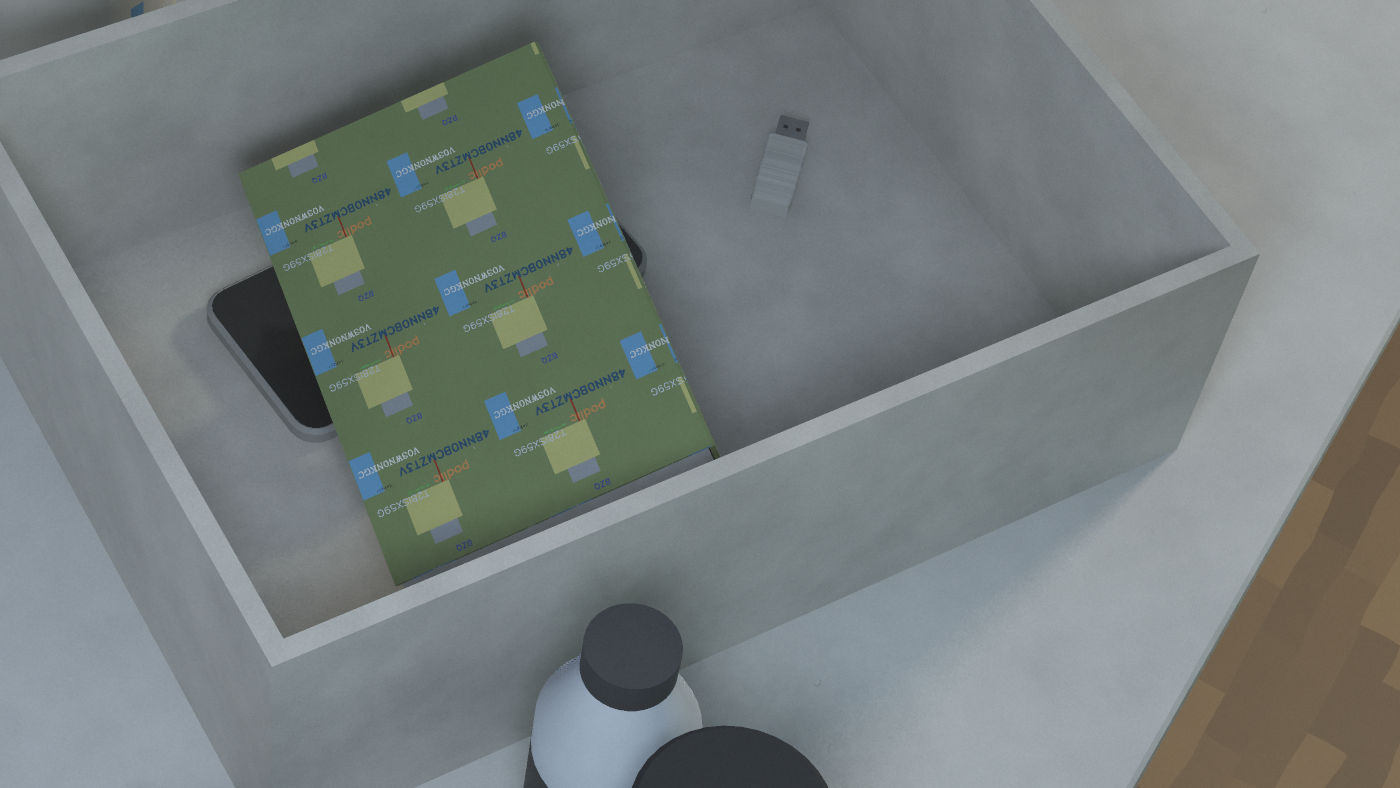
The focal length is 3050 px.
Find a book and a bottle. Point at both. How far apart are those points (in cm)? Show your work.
Book: at (474, 317), depth ~ 105.7 cm
Bottle: at (611, 703), depth ~ 91.0 cm
Gap across the image ~ 13.0 cm
Depth gap = 105.7 - 91.0 = 14.7 cm
Distance = sqrt(gap across the image**2 + depth gap**2) = sqrt(13.0**2 + 14.7**2) = 19.6 cm
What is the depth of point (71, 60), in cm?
105.9
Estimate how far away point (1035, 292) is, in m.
1.197
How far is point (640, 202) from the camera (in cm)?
120.1
